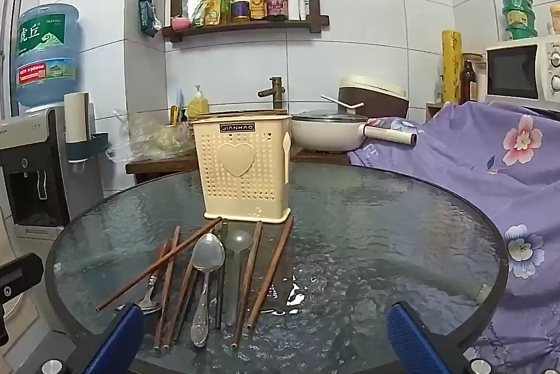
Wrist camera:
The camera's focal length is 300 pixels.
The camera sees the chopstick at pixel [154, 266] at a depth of 32 centimetres.
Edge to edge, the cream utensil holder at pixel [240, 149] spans 14 centimetres.
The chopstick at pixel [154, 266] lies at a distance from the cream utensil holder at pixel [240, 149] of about 20 centimetres.
